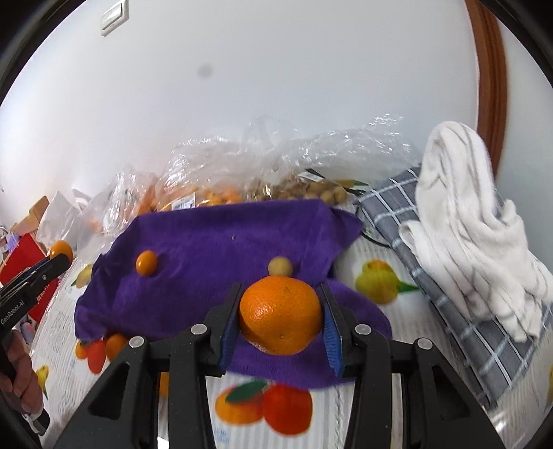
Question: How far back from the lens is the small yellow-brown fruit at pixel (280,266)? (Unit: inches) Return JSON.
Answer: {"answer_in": 8.6}

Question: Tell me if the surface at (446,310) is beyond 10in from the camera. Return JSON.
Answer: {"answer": false}

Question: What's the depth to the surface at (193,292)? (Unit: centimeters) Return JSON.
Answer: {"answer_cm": 23.0}

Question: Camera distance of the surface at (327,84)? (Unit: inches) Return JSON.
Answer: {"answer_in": 11.7}

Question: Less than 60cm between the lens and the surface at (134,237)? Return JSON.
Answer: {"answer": true}

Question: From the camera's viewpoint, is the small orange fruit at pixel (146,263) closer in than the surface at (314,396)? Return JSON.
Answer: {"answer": false}

